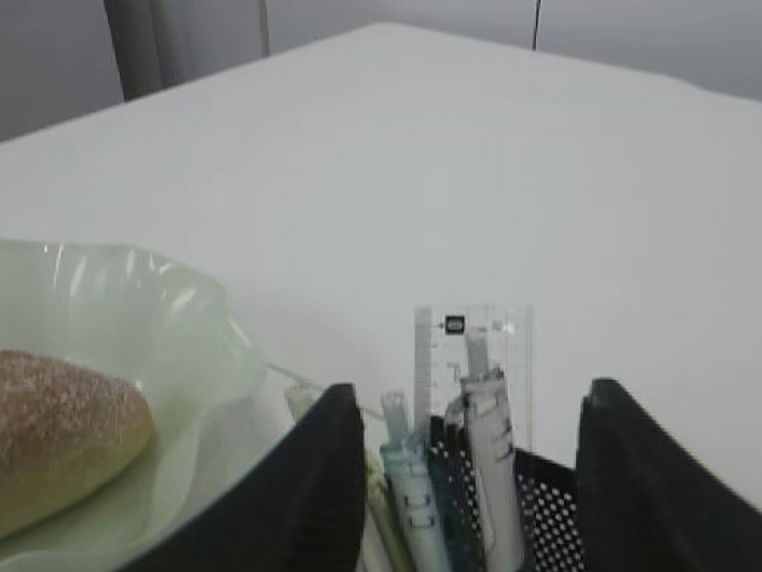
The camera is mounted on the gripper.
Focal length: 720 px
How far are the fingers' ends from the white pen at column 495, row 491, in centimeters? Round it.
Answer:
I'd put it at 5 centimeters.
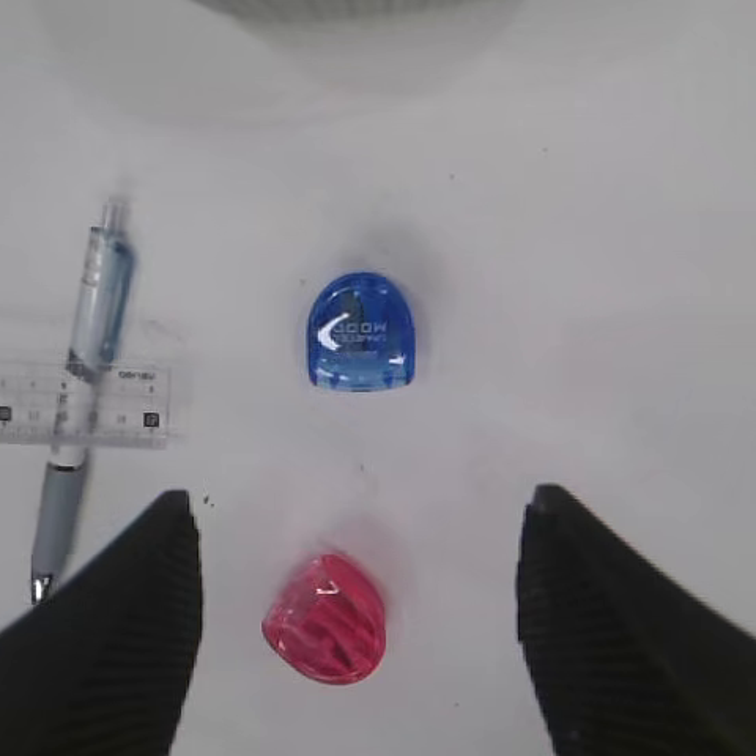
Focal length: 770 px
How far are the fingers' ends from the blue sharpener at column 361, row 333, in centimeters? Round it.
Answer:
I'd put it at 14 centimeters.
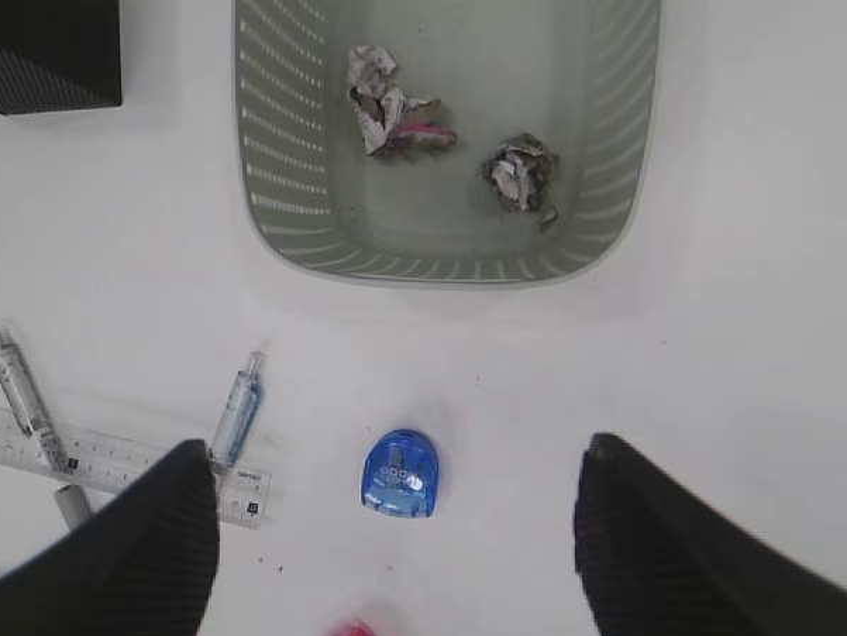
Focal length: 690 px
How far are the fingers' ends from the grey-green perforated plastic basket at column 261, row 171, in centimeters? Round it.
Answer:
I'd put it at 19 centimeters.
